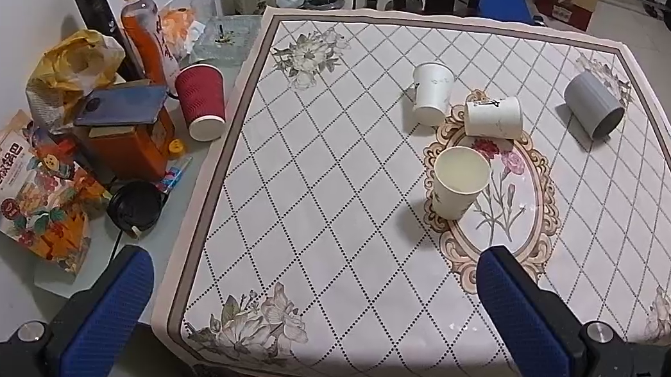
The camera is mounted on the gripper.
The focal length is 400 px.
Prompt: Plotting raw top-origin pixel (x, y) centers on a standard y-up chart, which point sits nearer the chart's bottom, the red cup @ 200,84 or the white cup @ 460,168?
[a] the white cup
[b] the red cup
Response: [b]

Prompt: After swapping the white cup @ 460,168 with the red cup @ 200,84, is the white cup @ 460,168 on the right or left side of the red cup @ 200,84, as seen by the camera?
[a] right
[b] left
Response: [b]

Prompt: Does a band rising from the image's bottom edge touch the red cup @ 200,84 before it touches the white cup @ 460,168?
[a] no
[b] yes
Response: [a]

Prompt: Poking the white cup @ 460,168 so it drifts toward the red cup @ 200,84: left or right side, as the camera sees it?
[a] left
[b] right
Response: [b]

